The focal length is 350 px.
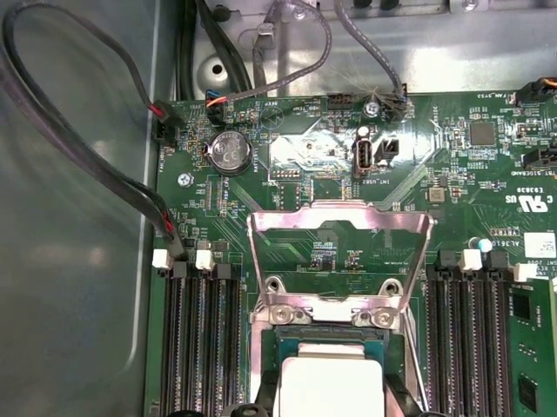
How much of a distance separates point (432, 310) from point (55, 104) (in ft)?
0.565

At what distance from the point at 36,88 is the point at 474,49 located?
0.667 feet

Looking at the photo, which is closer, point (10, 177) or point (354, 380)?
point (10, 177)

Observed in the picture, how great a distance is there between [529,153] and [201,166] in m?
0.159

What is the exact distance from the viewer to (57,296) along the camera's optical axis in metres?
0.116

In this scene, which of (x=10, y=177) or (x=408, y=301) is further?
(x=408, y=301)

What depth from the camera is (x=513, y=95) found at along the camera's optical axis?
0.165 m

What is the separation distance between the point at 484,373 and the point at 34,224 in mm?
184

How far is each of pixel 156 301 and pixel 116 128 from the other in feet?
0.275

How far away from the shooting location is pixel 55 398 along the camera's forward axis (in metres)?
0.115

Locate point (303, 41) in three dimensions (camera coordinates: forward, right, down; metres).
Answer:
(0.196, 0.014, -0.099)

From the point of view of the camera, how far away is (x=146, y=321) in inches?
6.67

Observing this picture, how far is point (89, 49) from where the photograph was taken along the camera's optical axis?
0.133 meters

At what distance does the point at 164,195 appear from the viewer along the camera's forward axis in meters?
0.179

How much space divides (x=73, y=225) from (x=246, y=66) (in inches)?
5.20

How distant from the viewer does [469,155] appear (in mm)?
164

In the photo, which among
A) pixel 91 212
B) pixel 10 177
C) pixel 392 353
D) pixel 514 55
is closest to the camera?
pixel 10 177

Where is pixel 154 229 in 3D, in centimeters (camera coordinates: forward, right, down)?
(17.6, -6.4, 0.9)

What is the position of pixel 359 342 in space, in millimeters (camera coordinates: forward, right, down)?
(153, 36, 58)

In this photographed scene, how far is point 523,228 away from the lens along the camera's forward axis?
158mm

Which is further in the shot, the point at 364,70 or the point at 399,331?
the point at 364,70

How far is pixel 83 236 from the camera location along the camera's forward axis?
5.10 inches

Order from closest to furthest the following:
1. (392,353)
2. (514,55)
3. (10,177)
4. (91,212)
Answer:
(10,177)
(91,212)
(392,353)
(514,55)
